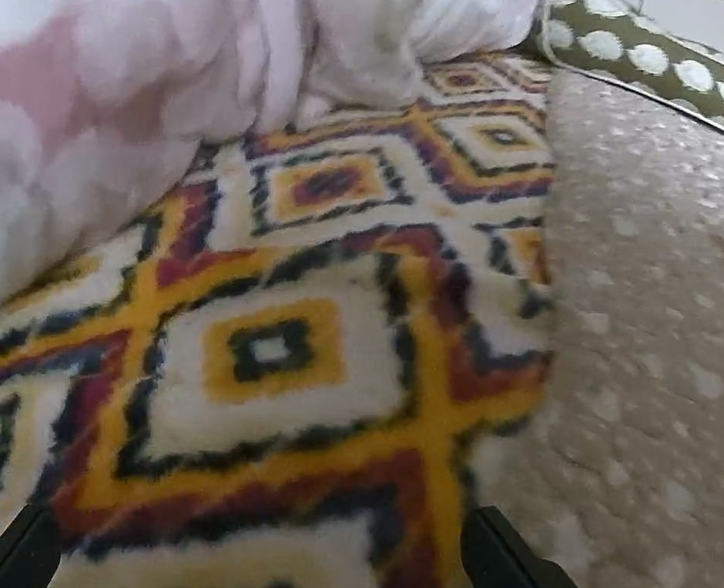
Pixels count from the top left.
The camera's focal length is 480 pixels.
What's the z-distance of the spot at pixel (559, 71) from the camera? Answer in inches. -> 17.6 inches.
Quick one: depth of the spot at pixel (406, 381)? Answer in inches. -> 6.3 inches.
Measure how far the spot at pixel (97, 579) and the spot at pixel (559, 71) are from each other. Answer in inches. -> 22.2 inches.
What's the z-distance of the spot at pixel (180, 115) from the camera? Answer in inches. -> 7.9 inches.
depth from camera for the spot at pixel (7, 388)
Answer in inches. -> 6.0 inches.
